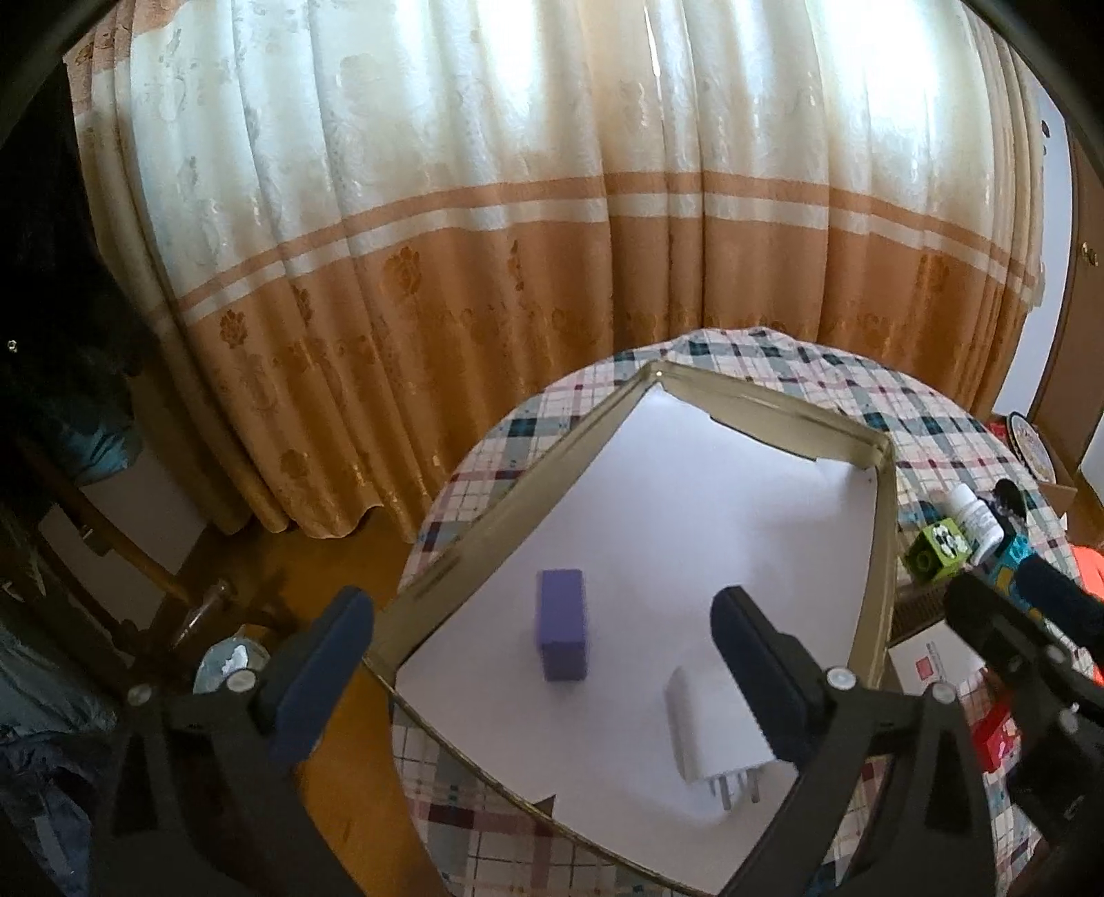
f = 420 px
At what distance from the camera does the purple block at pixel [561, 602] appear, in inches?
6.7in
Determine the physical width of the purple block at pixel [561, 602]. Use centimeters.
1.9cm
